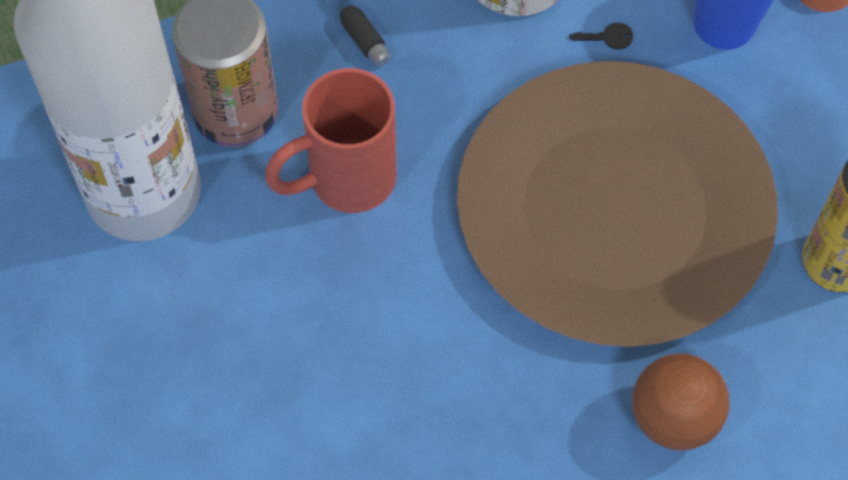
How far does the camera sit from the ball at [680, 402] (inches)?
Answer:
42.0 inches
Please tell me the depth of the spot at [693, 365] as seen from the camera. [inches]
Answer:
42.5 inches
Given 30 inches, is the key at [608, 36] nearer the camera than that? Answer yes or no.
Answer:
no
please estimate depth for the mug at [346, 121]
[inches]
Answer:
47.2 inches
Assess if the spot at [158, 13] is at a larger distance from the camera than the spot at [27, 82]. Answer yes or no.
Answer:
yes
